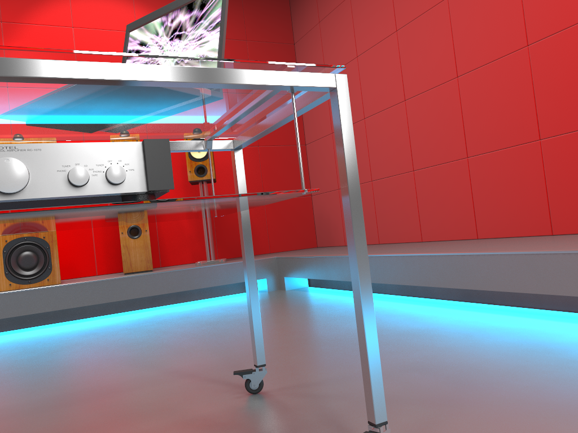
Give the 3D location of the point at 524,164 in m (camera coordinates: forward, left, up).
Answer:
(2.70, -1.27, 0.28)

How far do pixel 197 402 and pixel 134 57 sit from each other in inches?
36.4

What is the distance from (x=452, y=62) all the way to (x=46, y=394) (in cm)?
279

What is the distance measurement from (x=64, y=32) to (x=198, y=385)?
3.54m

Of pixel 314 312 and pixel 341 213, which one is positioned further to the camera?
pixel 341 213

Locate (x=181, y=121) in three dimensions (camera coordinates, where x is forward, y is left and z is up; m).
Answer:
(1.11, 0.24, 0.21)

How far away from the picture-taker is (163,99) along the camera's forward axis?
3.06 ft

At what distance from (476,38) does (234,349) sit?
7.43 ft

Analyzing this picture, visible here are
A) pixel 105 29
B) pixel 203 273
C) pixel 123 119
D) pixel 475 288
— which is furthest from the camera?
pixel 105 29

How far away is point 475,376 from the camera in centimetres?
126

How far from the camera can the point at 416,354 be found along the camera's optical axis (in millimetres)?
1526

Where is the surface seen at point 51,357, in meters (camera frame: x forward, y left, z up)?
(2.12, 1.01, -0.60)

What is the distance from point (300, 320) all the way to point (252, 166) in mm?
2471

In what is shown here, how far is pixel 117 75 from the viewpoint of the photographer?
27.6 inches

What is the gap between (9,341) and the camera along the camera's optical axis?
2.71 m

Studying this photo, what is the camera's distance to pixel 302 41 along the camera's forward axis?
4743 mm

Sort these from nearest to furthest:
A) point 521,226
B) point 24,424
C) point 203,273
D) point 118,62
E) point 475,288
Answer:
point 118,62
point 24,424
point 475,288
point 521,226
point 203,273

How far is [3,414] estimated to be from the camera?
54.8 inches

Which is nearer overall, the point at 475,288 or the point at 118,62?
the point at 118,62

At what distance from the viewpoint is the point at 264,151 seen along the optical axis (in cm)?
466

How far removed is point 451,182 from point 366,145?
0.96m

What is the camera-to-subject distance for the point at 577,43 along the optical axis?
93.8 inches
